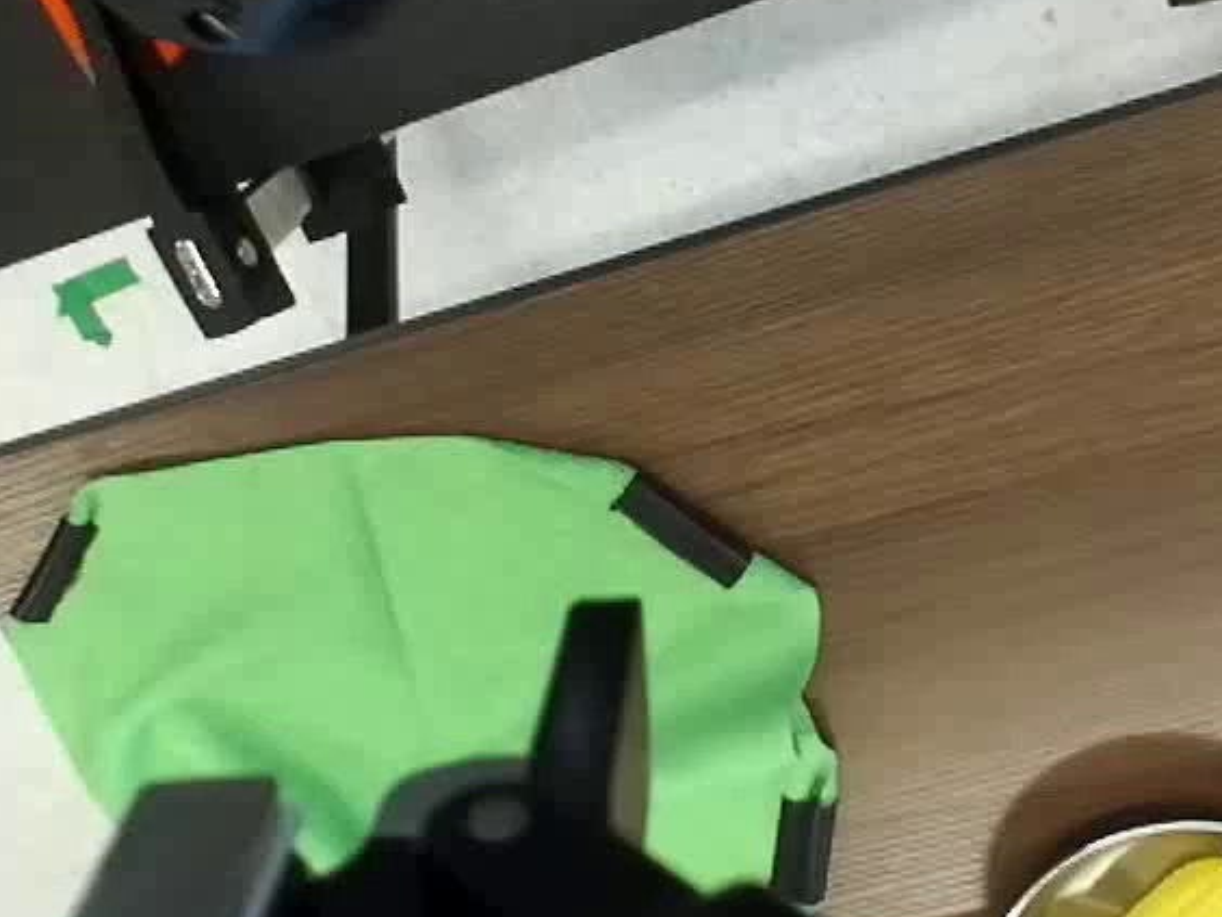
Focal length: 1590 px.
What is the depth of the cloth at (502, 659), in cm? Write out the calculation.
True size ≈ 28.6 cm
Endpoints: (11, 637), (810, 673)
Size in pixels = √((810 − 11)² + (673 − 637)²) = 800 px
Depth = focal length × true size ÷ size in pixels = 1590 × 28.6 ÷ 800 = 56.8 cm
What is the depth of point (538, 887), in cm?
10.6
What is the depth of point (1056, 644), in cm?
55.0
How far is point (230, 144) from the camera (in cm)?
44.6
